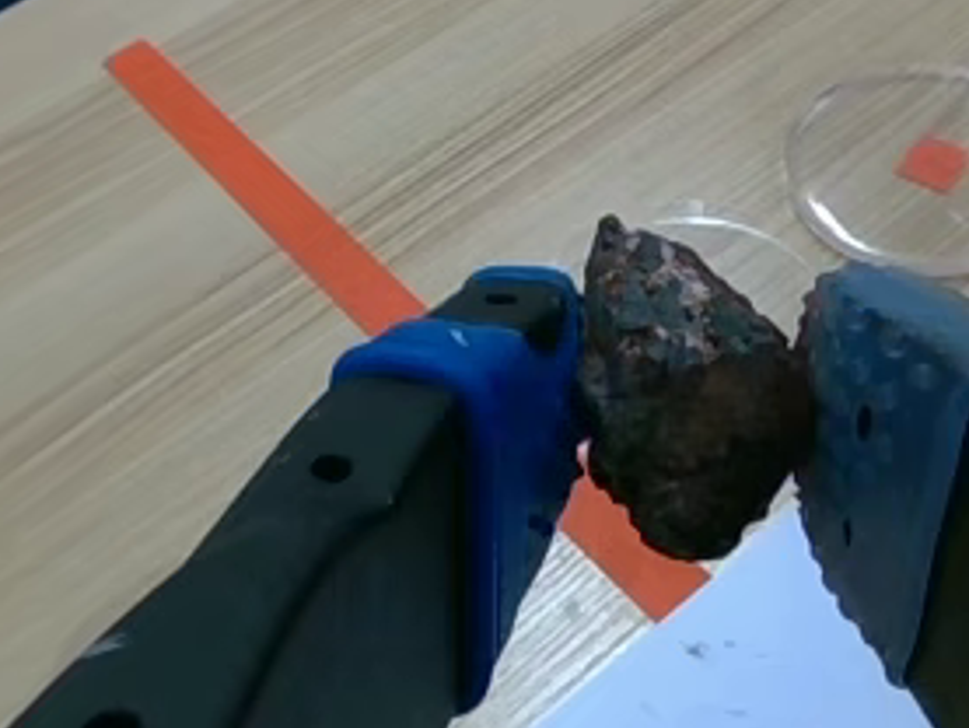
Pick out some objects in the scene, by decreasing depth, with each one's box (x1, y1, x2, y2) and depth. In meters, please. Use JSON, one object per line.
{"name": "orange tape strip", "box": [105, 42, 707, 620], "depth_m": 0.442}
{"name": "clear petri dish", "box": [647, 200, 819, 329], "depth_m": 0.426}

